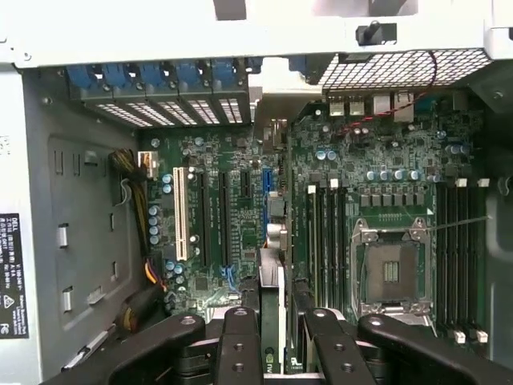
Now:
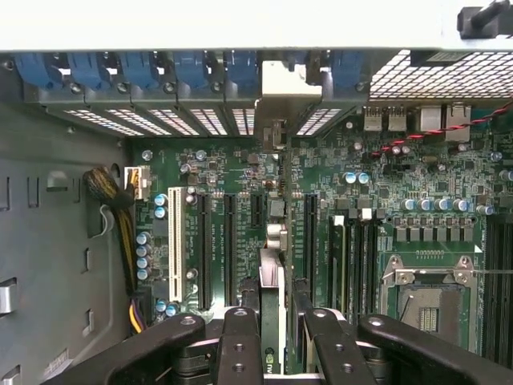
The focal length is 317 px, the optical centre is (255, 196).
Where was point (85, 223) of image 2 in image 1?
[110, 193]
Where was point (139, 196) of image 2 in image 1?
[150, 175]
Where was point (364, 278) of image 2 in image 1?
[336, 238]
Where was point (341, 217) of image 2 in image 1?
[313, 187]
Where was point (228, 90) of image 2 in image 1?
[215, 85]
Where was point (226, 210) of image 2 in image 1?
[220, 185]
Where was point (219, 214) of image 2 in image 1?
[215, 189]
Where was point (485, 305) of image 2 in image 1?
[437, 257]
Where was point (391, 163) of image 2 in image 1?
[354, 142]
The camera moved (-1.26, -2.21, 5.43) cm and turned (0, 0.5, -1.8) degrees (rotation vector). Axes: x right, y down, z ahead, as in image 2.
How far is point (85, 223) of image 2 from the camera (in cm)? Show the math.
In image 1: (110, 193)
Lens distortion: small
With the camera's turn undone = (110, 193) rotated by (0, -0.5, 1.8) degrees = (107, 188)
Parallax in y = 188 − 223 = -35 px
Pixels from centre = 188 − 196 = -8 px
Depth = (focal length × move down − pixels from centre × move ahead) ÷ parallax = (317 × (-2.21) − (-8) × 5.43) ÷ (-35) = (-700.57 − (-43.44)) ÷ (-35) = -657.13 ÷ (-35) = 18.8 cm
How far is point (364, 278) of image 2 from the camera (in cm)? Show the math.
In image 1: (336, 238)
Lens distortion: small
With the camera's turn undone = (336, 238) rotated by (0, -0.5, 1.8) degrees = (332, 240)
Parallax in y = 240 − 278 = -38 px
Pixels from centre = 240 − 196 = 44 px
Depth = (focal length × move down − pixels from centre × move ahead) ÷ parallax = (317 × (-2.21) − 44 × 5.43) ÷ (-38) = (-700.57 − 238.92) ÷ (-38) = -939.49 ÷ (-38) = 24.7 cm
